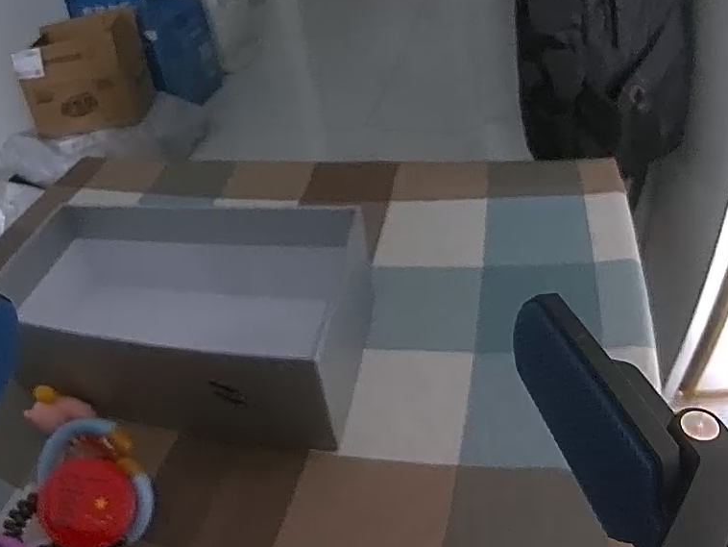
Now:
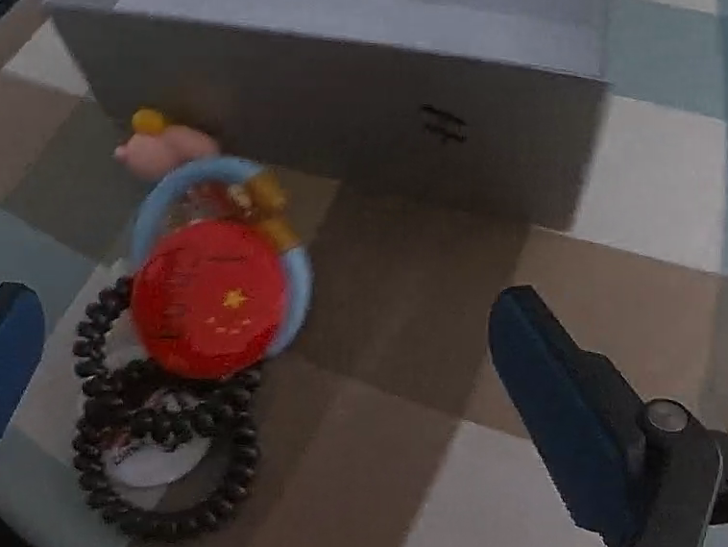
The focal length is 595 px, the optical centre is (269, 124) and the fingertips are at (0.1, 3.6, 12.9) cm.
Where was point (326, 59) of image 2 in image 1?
[147, 358]
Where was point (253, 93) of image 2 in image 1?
[116, 376]
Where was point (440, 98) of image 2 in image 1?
[220, 378]
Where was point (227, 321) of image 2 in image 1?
[97, 516]
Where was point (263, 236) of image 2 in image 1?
[120, 467]
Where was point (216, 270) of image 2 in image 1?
[89, 486]
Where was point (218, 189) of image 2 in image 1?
[91, 438]
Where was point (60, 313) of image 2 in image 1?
out of view
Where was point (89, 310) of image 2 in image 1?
[11, 514]
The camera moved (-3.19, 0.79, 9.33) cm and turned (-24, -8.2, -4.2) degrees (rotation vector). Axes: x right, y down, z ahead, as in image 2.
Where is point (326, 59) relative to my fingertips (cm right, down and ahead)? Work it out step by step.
Match in image 1: (147, 358)
Lens distortion: too large to triangulate
Estimated depth ≈ 14.9 cm
Right of the camera = (x − centre x) × depth / focal length = (326 − 269) × 14.9 / 595 = 1.4 cm
Down from the camera = (y − centre y) × depth / focal length = (59 − 124) × 14.9 / 595 = -1.6 cm
From the fingertips = (right, down, depth) − fingertips = (1.4, -1.6, 14.9) − (0.1, 3.6, 12.9) = (1.3, -5.2, 2.0) cm
Between the fingers? no
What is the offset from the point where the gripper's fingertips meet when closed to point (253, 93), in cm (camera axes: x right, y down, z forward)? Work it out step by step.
Match in image 1: (116, 376)
Lens distortion: too large to triangulate
Estimated depth ≈ 17.5 cm
Right of the camera = (x − centre x) × depth / focal length = (253 − 269) × 17.5 / 595 = -0.5 cm
Down from the camera = (y − centre y) × depth / focal length = (93 − 124) × 17.5 / 595 = -0.9 cm
From the fingertips = (right, down, depth) − fingertips = (-0.5, -0.9, 17.5) − (0.1, 3.6, 12.9) = (-0.6, -4.5, 4.6) cm
Between the fingers? no
